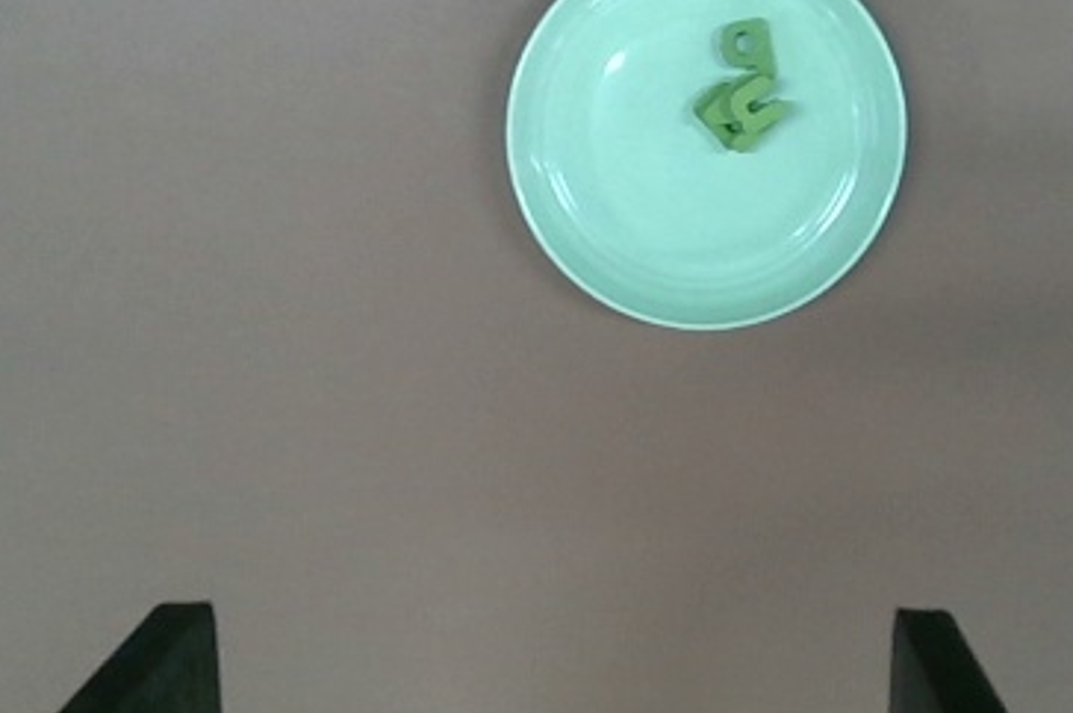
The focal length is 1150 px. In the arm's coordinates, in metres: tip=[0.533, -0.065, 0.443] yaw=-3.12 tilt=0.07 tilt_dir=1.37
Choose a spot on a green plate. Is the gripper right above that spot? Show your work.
Green plate: at (670, 228)
Going straight down, the gripper lands at: (619, 228)
Offset right in the picture ≈ 0.027 m
Offset up in the picture ≈ -0.001 m
Picture right, in the arm's axes = (cos(yaw), sin(yaw)) = (cos(-3.12), sin(-3.12)) = (-1.000, -0.022)
Picture up, in the arm's axes = (-sin(yaw), cos(yaw)) = (0.022, -1.000)
Move = offset right × picture right + offset up × picture up = 0.027 × (-1.000, -0.022) + (-0.001) × (0.022, -1.000) = (-0.027, 0.000) m
Target = tip + move = (0.533, -0.065) + (-0.027, 0.000) = (0.506, -0.065) m
Distance to move = √((-0.027)² + 0.000²) = 0.027 m
Lined up (within 0.02 m)? 0.027 ≥ 0.02, so no
